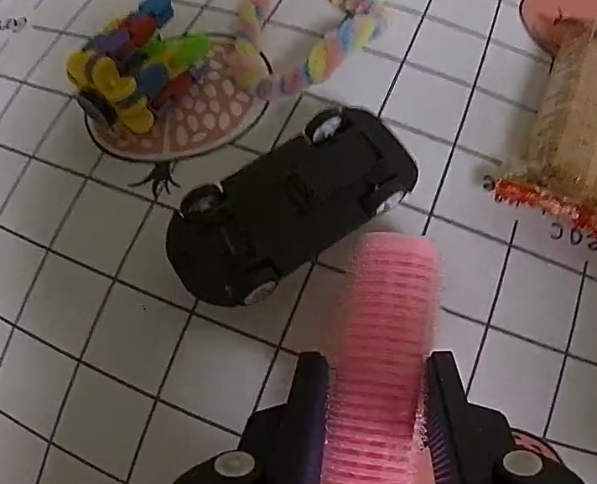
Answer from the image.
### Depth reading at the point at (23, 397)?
15.0 cm

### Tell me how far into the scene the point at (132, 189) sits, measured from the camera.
17.4 cm

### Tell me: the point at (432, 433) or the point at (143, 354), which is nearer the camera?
the point at (432, 433)

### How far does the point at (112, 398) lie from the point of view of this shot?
15.0 cm

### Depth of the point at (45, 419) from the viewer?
14.8 cm

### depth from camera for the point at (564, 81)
16.4 cm

